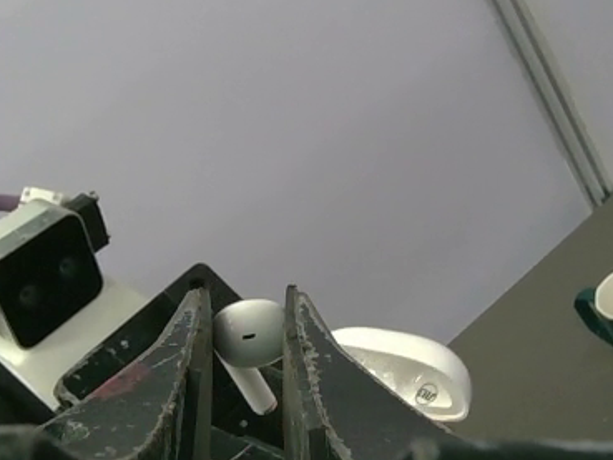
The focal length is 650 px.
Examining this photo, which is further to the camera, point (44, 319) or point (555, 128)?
point (555, 128)

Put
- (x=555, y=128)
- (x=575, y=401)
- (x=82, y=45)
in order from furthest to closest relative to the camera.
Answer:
(x=555, y=128)
(x=82, y=45)
(x=575, y=401)

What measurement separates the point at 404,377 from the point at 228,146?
0.574m

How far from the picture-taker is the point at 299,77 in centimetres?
75.6

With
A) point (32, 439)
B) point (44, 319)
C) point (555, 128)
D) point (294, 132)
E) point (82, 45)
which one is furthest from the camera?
point (555, 128)

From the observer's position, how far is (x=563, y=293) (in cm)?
77.0

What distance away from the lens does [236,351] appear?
13.6cm

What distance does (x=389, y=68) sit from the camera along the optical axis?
80.3 centimetres

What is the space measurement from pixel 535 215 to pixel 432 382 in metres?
0.788

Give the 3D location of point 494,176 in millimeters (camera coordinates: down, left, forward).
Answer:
(-71, -248, 877)

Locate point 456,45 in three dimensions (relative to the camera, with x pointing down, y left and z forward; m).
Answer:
(-0.236, -0.190, 0.839)

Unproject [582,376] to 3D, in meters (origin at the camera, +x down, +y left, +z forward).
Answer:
(0.140, -0.263, 0.638)

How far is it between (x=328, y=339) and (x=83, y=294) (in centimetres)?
16.2

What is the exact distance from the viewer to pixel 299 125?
760 mm

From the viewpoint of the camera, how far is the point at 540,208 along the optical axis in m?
0.913

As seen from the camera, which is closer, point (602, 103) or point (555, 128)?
point (602, 103)

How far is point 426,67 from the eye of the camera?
2.703 feet

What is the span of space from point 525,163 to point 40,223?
0.781 metres

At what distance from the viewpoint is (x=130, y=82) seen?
677 mm

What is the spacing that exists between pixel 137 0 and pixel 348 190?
322 mm

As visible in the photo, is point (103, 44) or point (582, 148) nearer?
point (103, 44)

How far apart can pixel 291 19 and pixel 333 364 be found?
2.291ft

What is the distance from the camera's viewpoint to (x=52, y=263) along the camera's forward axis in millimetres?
231
